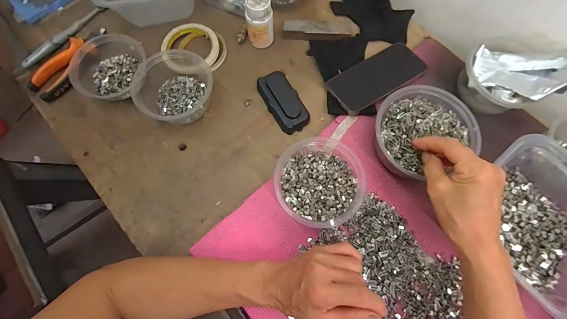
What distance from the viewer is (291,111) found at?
0.431 m

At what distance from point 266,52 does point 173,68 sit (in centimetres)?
16.1

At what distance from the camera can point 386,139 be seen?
375mm

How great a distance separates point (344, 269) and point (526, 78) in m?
0.378

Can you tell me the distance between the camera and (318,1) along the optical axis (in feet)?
1.709

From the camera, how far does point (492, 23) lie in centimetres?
43.7

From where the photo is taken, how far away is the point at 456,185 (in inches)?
10.98

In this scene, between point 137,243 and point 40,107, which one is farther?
point 40,107

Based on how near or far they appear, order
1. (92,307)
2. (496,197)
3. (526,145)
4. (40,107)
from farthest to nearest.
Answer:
(40,107) → (526,145) → (92,307) → (496,197)

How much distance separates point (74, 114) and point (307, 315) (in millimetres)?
458

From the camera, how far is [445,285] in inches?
14.31

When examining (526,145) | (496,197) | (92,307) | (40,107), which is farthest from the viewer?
(40,107)

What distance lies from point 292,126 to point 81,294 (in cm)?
33.2

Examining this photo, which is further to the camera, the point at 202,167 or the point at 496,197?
the point at 202,167

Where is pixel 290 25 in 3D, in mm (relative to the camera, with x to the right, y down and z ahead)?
(12, -234, 483)

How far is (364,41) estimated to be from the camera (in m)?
0.494

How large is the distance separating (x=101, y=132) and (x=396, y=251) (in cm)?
47.4

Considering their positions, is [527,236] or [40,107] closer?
[527,236]

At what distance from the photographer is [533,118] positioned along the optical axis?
0.450m

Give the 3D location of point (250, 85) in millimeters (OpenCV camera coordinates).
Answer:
(-57, -126, 472)

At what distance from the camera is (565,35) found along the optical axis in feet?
1.247

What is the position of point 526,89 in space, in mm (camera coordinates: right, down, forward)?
(339, -98, 383)

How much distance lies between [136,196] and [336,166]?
0.299 metres
